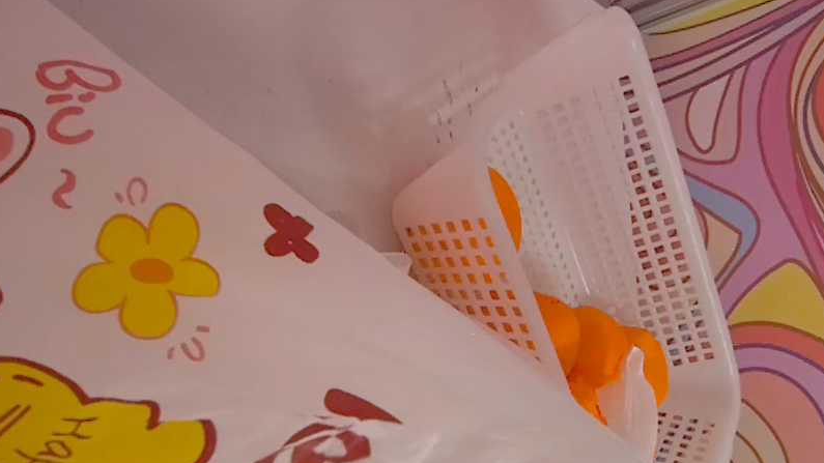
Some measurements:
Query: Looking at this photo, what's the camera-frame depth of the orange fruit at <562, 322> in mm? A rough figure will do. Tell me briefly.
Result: 461 mm, roughly.
